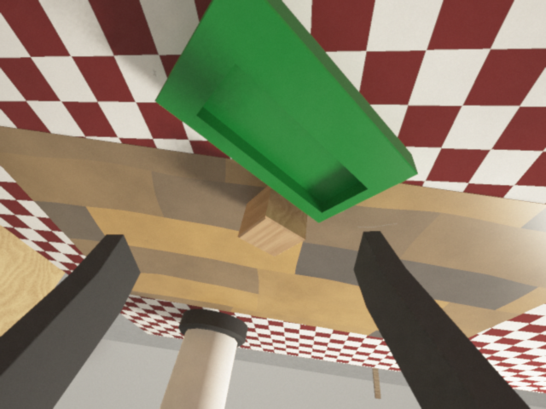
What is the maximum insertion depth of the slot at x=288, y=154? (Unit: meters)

about 0.008 metres

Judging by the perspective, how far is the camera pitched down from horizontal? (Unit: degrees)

about 41 deg

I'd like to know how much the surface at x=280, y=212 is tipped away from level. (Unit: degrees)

about 90 deg

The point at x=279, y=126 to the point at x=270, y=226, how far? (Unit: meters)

about 0.049 metres

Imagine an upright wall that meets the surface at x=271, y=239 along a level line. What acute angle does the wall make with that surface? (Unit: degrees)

about 90 deg

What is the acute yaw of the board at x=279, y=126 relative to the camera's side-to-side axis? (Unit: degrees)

about 42 deg

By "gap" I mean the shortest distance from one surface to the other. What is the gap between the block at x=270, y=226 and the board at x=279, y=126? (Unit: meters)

about 0.004 metres

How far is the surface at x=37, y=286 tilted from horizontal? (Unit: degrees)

about 90 deg

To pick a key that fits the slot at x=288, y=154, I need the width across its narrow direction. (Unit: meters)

about 0.028 metres

